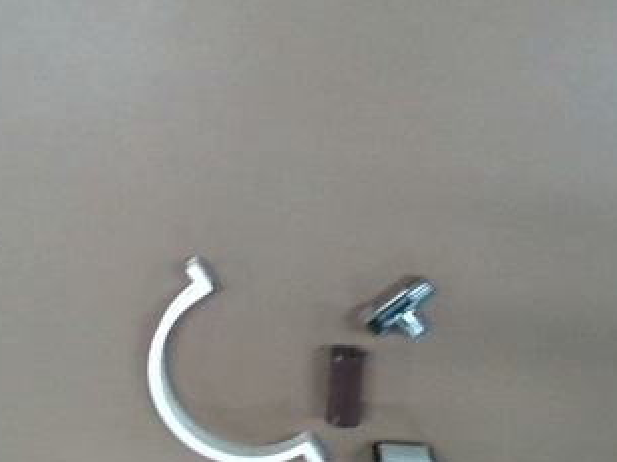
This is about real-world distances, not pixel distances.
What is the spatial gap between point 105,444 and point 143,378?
0.07 m

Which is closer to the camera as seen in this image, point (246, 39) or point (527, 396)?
point (246, 39)

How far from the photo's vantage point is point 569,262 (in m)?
0.64

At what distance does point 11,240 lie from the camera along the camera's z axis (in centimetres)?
62.5

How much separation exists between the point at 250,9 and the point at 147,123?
12.0 centimetres

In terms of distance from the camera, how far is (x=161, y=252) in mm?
630

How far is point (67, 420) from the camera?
0.65m

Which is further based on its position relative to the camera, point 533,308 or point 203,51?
point 533,308

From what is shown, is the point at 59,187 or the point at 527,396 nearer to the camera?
the point at 59,187

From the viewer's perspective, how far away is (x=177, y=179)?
62.0 centimetres

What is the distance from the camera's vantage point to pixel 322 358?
648mm

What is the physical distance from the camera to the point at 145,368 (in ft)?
2.12

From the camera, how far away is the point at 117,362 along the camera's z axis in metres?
0.64

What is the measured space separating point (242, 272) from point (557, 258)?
10.03 inches

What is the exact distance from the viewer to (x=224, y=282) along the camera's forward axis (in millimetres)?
635

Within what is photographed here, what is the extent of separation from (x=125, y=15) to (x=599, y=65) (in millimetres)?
370

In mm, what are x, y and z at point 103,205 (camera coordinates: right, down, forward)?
(-166, -20, 622)

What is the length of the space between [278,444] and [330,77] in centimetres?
30.7

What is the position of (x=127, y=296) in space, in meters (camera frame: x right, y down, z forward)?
(-0.149, 0.054, 0.635)

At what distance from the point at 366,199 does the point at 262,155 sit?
9.0 cm

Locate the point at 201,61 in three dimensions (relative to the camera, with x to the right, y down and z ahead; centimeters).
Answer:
(-8.4, -13.3, 60.4)
